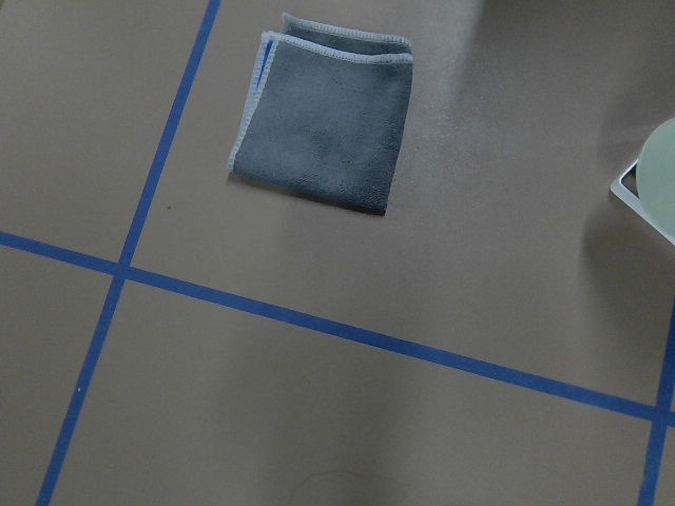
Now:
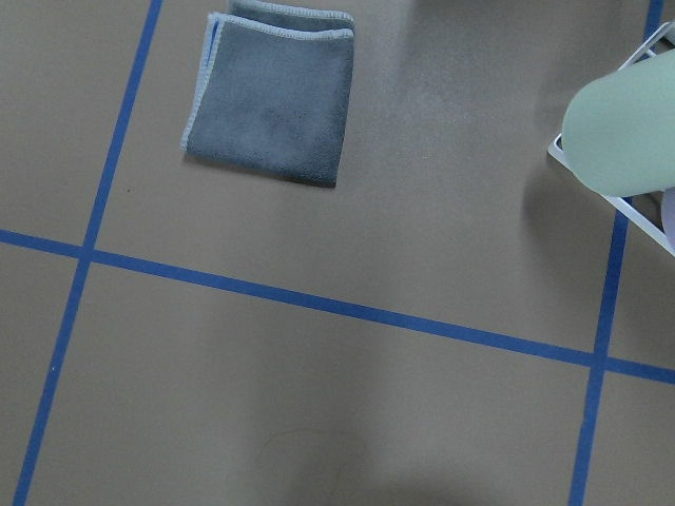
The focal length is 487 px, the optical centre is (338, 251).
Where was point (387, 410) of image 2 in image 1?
[430, 455]
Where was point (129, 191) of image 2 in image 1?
[170, 208]
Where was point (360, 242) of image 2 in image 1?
[408, 274]
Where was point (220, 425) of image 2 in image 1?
[251, 460]
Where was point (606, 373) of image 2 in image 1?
[669, 429]
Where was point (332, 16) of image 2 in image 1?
[390, 40]
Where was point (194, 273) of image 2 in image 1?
[232, 297]
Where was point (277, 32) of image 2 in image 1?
[332, 53]
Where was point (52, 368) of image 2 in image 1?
[78, 388]
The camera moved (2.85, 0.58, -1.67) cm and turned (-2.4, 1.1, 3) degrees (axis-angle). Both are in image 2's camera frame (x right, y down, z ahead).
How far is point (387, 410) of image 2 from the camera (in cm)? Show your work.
In image 1: (430, 455)
Lens distortion: small
Without the rotation = (430, 455) rotated by (2.4, -1.1, -3) degrees = (429, 426)
Parallax in x = 429 - 387 = 42 px
Pixels from centre = 429 - 338 = 91 px
Depth = (focal length × move right - pixels from centre × move ahead) / parallax = (487 × 2.85 - 91 × (-1.67)) / 42 = (1387.95 - (-151.97)) / 42 = 1539.92 / 42 = 36.7 cm
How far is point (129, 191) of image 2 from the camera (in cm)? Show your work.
In image 1: (170, 208)
Lens distortion: small
Without the rotation = (170, 208) rotated by (2.4, -1.1, -3) degrees = (156, 196)
Parallax in x = 156 - 129 = 27 px
Pixels from centre = 156 - 338 = -182 px
Depth = (focal length × move right - pixels from centre × move ahead) / parallax = (487 × 2.85 - (-182) × (-1.67)) / 27 = (1387.95 - 303.94) / 27 = 1084.01 / 27 = 40.1 cm
